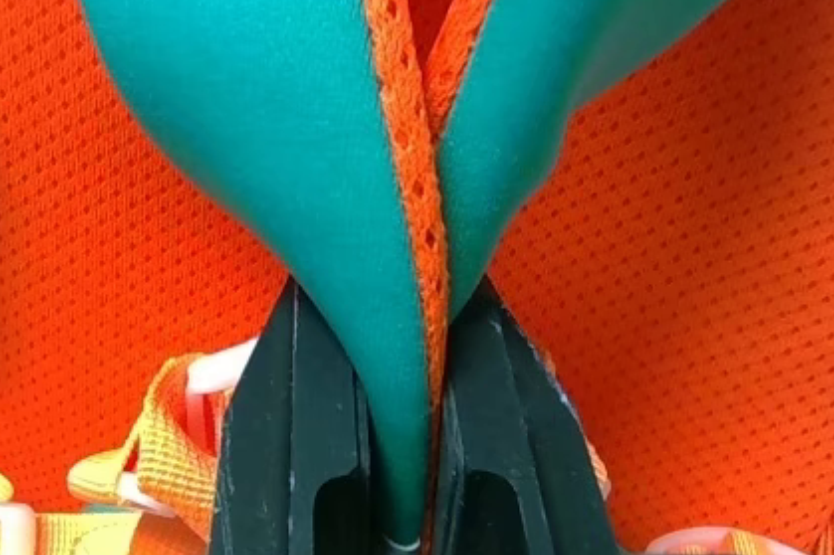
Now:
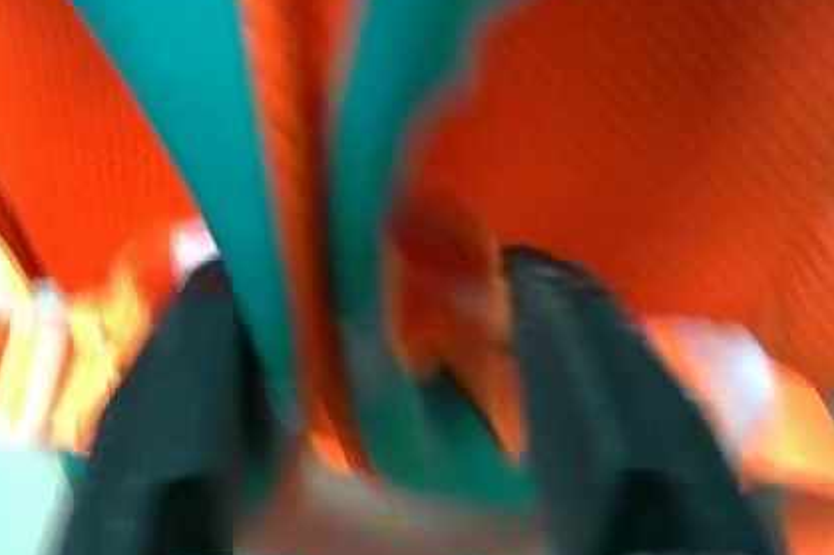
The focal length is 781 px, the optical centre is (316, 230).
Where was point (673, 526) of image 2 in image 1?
on the gripper
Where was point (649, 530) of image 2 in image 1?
on the gripper
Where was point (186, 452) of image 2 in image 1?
on the gripper
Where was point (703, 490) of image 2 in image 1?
on the gripper
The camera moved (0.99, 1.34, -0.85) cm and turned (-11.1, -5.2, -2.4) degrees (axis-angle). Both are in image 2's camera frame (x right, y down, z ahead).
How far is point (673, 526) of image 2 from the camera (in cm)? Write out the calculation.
Match in image 1: it moves with the camera, so can't triangulate
Depth by eye ≈ 7.2 cm
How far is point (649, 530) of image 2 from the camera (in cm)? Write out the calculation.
Match in image 1: it moves with the camera, so can't triangulate
Depth by eye ≈ 7.4 cm
